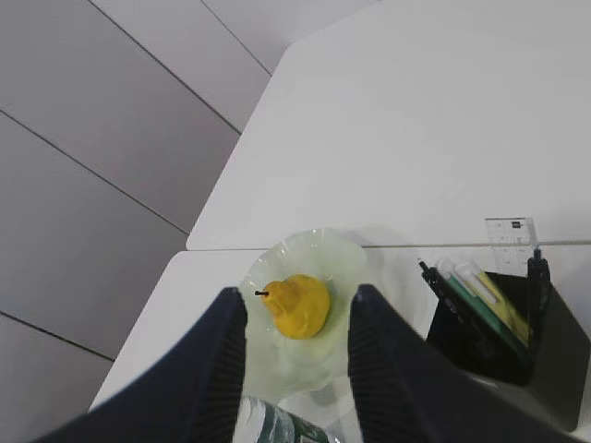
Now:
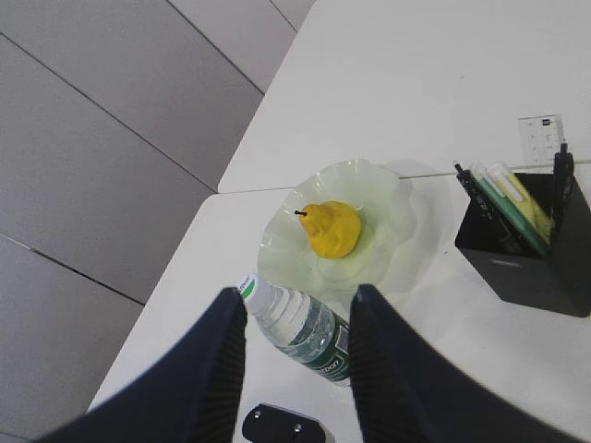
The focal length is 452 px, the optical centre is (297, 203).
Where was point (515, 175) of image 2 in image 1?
[487, 275]
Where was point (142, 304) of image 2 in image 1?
[111, 360]
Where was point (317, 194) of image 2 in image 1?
[282, 263]
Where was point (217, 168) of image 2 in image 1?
[192, 211]
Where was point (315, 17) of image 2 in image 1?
[287, 62]
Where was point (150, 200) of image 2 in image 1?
[120, 249]
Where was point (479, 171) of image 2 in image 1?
[447, 268]
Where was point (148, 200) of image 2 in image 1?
[118, 249]
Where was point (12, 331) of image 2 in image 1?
out of view
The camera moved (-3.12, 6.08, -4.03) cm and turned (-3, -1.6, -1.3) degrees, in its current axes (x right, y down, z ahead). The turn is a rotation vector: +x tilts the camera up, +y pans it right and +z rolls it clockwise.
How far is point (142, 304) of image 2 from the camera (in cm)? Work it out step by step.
In image 1: (111, 360)
Lens distortion: small
Without the rotation = (111, 360) rotated by (3, 1.6, 1.3) degrees = (125, 328)
Disparity in y = 328 - 304 = 24 px
Pixels from centre = 328 - 203 = 125 px
Depth = (focal length * move down - pixels from centre * move ahead) / disparity = (452 * 6.08 - 125 * (-4.03)) / 24 = (2748.16 - (-503.75)) / 24 = 3251.91 / 24 = 135.5 cm
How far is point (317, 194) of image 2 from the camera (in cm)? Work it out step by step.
In image 1: (282, 263)
Lens distortion: small
Without the rotation = (282, 263) rotated by (3, 1.6, 1.3) degrees = (294, 239)
Disparity in y = 239 - 194 = 45 px
Pixels from centre = 239 - 203 = 36 px
Depth = (focal length * move down - pixels from centre * move ahead) / disparity = (452 * 6.08 - 36 * (-4.03)) / 45 = (2748.16 - (-145.08)) / 45 = 2893.24 / 45 = 64.3 cm
